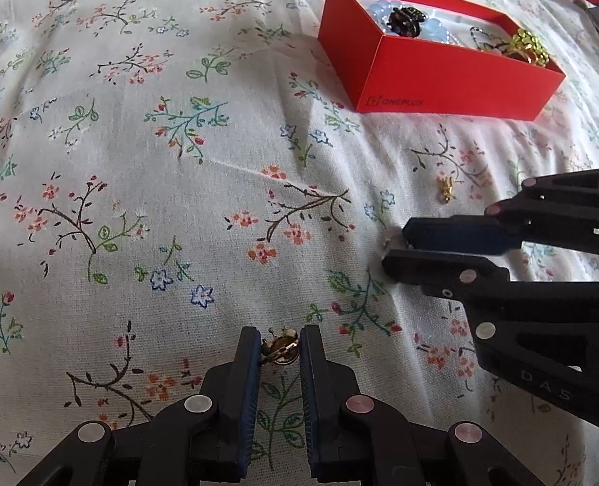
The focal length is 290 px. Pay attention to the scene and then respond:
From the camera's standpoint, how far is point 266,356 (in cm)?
12.4

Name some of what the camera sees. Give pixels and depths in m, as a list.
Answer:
- small gold brooch (278, 347): 0.124 m

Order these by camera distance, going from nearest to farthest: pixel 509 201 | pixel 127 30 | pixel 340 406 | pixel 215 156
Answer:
pixel 340 406, pixel 509 201, pixel 215 156, pixel 127 30

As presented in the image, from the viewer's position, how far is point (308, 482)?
0.344 feet

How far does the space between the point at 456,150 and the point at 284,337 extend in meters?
0.16

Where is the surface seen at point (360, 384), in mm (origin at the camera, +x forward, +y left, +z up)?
(130, -25, -57)

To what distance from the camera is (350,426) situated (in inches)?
2.92

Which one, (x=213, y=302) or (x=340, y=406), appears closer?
(x=340, y=406)

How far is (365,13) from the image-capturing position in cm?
16.8

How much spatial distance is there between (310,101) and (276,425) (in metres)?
0.17

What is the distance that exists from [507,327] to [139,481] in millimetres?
113

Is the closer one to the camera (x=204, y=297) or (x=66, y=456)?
(x=66, y=456)

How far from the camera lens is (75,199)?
14.8cm

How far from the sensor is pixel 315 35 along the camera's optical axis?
238 millimetres

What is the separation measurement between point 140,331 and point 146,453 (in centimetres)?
7.3

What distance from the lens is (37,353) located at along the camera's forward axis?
0.373 feet

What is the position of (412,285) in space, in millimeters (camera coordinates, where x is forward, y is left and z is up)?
(154, -53, -20)

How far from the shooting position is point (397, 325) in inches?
5.67
